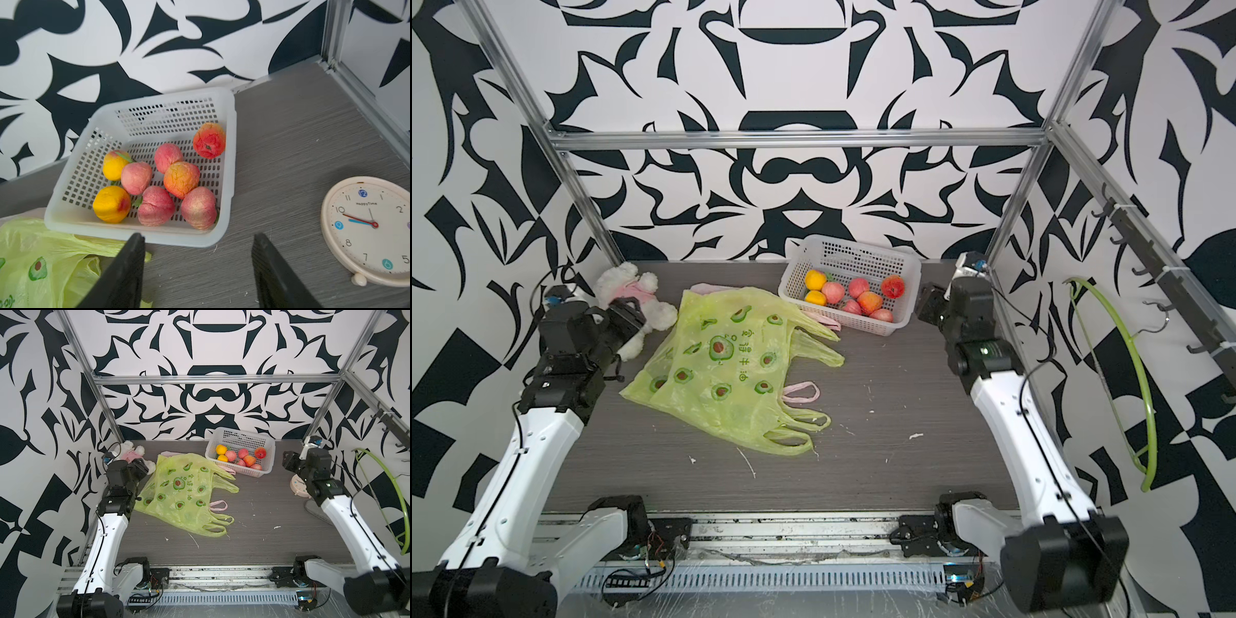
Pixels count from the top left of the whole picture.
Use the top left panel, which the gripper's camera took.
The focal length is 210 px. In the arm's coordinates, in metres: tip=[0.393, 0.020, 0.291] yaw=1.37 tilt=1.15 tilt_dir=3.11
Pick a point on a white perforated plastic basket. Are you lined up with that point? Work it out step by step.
White perforated plastic basket: at (175, 238)
Where the gripper would land if lowered vertically: (272, 279)
Gap right in the image ≈ -0.107 m
Gap up in the image ≈ 0.037 m
Image right, in the arm's axes = (cos(yaw), sin(yaw)) = (cos(1.37), sin(1.37)) = (0.199, 0.980)
Image up, in the arm's axes = (-sin(yaw), cos(yaw)) = (-0.980, 0.199)
Move = gap right * image right + gap up * image up = -0.107 * (0.199, 0.980) + 0.037 * (-0.980, 0.199) = (-0.058, -0.097) m
Goal = tip + move = (0.393, 0.020) + (-0.058, -0.097) = (0.335, -0.077) m
Distance to move = sqrt((-0.058)^2 + (-0.097)^2) = 0.113 m
Lined up (within 0.02 m)? 0.113 >= 0.02, so no
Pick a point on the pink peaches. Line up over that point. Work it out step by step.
Pink peaches: at (197, 207)
Where the gripper would land if lowered vertically: (272, 279)
Gap right in the image ≈ -0.094 m
Gap up in the image ≈ 0.087 m
Image right, in the arm's axes = (cos(yaw), sin(yaw)) = (cos(1.37), sin(1.37)) = (0.199, 0.980)
Image up, in the arm's axes = (-sin(yaw), cos(yaw)) = (-0.980, 0.199)
Move = gap right * image right + gap up * image up = -0.094 * (0.199, 0.980) + 0.087 * (-0.980, 0.199) = (-0.104, -0.075) m
Goal = tip + move = (0.393, 0.020) + (-0.104, -0.075) = (0.289, -0.055) m
Distance to move = sqrt((-0.104)^2 + (-0.075)^2) = 0.128 m
Lined up already (within 0.02 m)? 0.128 >= 0.02, so no
